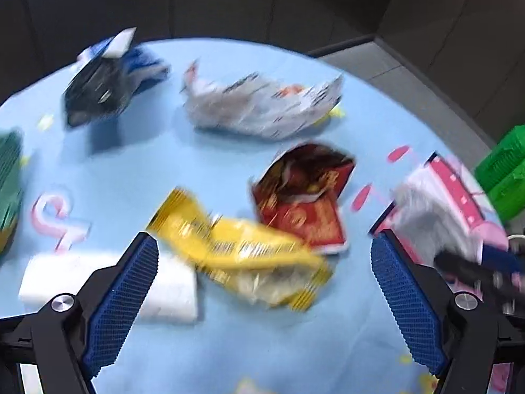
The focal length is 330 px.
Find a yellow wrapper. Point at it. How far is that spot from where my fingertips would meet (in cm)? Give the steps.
Where the fingertips would meet: pixel (267, 239), depth ≈ 13.1 cm
Yellow wrapper: pixel (263, 263), depth ≈ 18.1 cm
Forward = object depth − fingertip depth = 18.1 − 13.1 = 5.0 cm
Right of the fingertips ≈ -0.3 cm
Down from the fingertips ≈ 2.8 cm
Distance = √(forward² + right² + down²) = √(5.0² + (-0.3)² + 2.8²) = 5.7 cm
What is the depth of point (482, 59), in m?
1.061
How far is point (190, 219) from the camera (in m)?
0.205
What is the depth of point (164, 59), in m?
0.318
